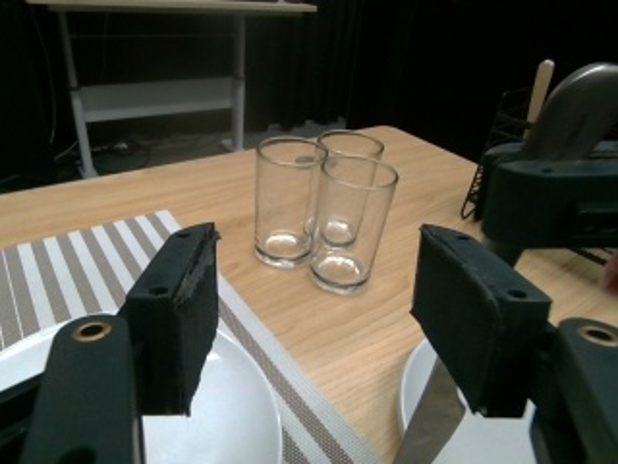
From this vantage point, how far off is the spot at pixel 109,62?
Roughly 1743 millimeters.
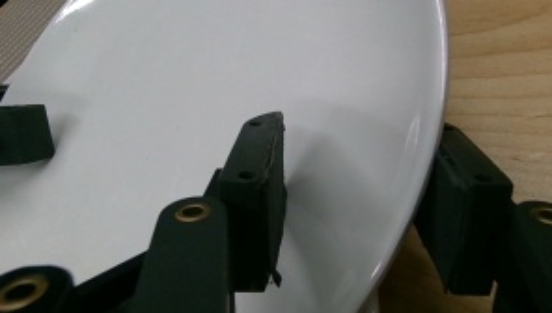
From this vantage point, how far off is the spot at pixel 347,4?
Roughly 104 millimeters.
